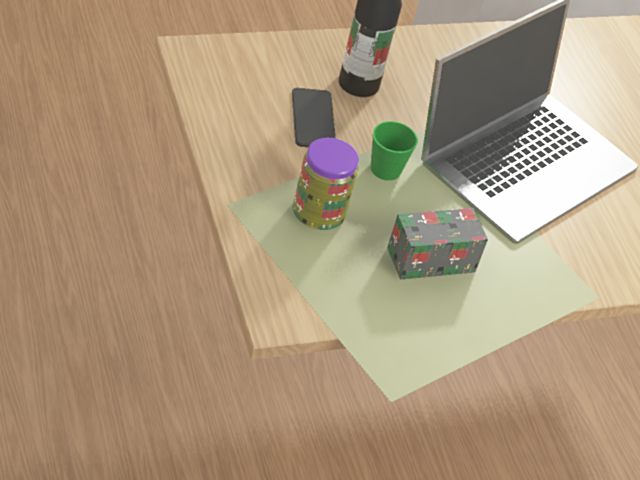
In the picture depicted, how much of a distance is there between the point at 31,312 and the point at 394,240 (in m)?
0.960

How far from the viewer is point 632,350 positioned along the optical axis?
3070mm

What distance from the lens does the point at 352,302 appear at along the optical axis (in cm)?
215.7

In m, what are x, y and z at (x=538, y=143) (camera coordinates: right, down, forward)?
(0.384, -0.170, 2.469)

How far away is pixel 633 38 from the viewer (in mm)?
2755

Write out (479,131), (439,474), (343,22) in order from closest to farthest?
(479,131), (439,474), (343,22)

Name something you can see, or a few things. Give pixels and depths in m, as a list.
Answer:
- box (436, 243): 2.163 m
- phone (312, 115): 2.422 m

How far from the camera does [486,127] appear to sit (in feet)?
8.114

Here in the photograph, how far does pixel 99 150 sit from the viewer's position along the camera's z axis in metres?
3.200

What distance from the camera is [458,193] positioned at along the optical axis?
2.355 metres

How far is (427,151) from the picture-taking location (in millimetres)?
2378

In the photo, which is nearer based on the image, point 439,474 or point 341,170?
point 341,170

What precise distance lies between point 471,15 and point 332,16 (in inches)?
19.18

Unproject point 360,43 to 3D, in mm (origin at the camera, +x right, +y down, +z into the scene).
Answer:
(69, -337, 2409)

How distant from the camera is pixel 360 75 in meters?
2.455

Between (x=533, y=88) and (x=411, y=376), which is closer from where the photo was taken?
(x=411, y=376)

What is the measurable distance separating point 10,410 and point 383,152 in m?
0.921

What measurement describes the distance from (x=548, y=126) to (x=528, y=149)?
0.270 ft
